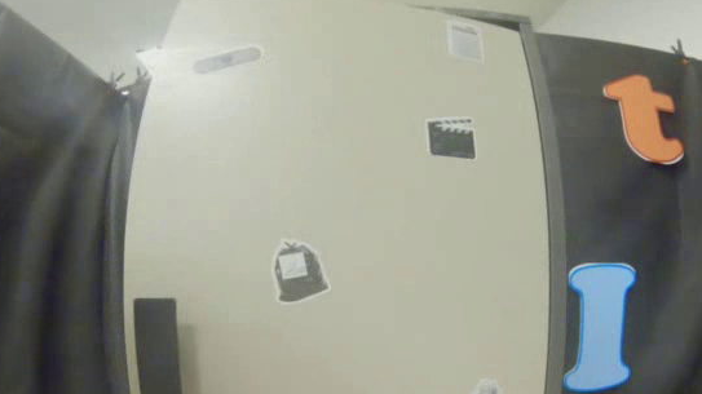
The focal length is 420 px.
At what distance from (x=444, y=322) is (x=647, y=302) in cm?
70.5

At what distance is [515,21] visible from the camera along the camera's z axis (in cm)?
42.1

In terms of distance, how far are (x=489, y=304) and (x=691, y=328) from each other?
73.8 cm

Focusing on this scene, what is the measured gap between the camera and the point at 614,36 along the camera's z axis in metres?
1.377

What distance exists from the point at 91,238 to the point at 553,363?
111.7cm

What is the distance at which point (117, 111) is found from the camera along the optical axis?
116.1cm

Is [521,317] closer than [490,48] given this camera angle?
Yes

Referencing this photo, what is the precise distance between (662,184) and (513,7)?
5.867ft

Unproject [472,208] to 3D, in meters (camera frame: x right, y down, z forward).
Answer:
(0.093, 0.008, 0.321)

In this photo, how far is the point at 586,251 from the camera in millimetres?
768

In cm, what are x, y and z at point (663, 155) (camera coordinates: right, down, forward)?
(68.0, -16.2, 76.6)

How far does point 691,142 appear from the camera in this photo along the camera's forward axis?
75.3 centimetres

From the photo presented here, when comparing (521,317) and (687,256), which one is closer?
(521,317)

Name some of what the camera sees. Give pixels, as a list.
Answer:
- dark handle (163, 385)

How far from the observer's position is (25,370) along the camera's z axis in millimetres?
671

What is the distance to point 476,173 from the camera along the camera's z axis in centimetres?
33.1

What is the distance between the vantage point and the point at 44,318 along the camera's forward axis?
2.583ft

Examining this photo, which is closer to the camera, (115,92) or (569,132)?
(569,132)
